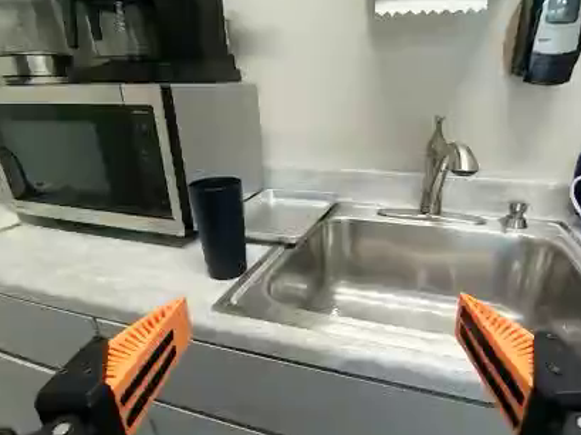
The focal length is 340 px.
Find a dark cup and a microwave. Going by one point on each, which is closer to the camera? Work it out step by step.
Dark cup: at (216, 196), depth ~ 53.4 cm
Microwave: at (90, 154), depth ~ 68.5 cm
Depths: 53.4 < 68.5
Closer: dark cup
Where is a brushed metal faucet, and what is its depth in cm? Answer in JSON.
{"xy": [459, 164], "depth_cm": 61.1}
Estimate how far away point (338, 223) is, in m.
0.876
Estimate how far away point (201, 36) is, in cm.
70.9
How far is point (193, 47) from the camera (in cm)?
71.0
